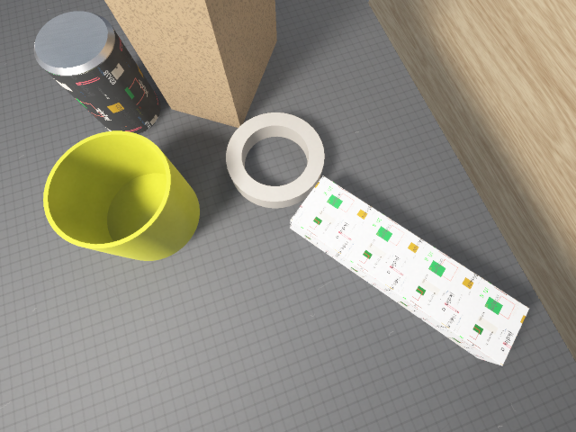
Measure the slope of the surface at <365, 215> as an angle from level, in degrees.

approximately 0 deg

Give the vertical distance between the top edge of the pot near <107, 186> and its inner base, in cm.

approximately 8 centimeters

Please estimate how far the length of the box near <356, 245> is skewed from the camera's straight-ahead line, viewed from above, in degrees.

approximately 54 deg

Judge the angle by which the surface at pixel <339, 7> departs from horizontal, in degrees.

approximately 0 deg

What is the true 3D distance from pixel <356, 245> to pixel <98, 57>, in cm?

approximately 29 centimeters

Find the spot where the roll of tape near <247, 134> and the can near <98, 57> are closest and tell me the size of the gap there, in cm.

approximately 11 centimeters

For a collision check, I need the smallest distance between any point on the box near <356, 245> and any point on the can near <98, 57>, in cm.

approximately 21 centimeters

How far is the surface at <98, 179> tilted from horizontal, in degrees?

approximately 89 deg

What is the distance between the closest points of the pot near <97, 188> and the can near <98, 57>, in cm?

approximately 5 centimeters

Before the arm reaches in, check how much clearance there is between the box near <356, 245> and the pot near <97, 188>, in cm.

approximately 10 centimeters

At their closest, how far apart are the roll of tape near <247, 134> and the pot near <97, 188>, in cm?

approximately 4 centimeters

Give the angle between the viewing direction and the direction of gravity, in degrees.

approximately 16 deg

